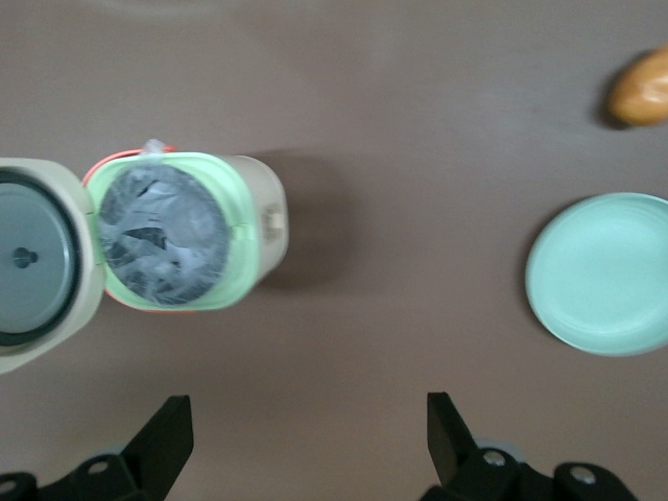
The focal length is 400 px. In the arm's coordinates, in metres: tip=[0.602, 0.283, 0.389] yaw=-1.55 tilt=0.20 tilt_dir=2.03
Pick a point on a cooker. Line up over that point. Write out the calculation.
Cooker: at (260, 225)
Where the gripper would land: (386, 228)
Gap right in the picture ≈ -0.120 m
Gap up in the picture ≈ 0.024 m
Picture right, in the arm's axes = (cos(yaw), sin(yaw)) = (cos(-1.55), sin(-1.55)) = (0.021, -1.000)
Picture up, in the arm's axes = (-sin(yaw), cos(yaw)) = (1.000, 0.021)
Move = gap right · picture right + gap up · picture up = -0.120 · (0.021, -1.000) + 0.024 · (1.000, 0.021) = (0.021, 0.121) m
Goal = tip + move = (0.602, 0.283) + (0.021, 0.121) = (0.623, 0.404) m
Length of the move = √(0.021² + 0.121²) = 0.123 m
Already lined up (within 0.02 m)? 0.123 ≥ 0.02, so no
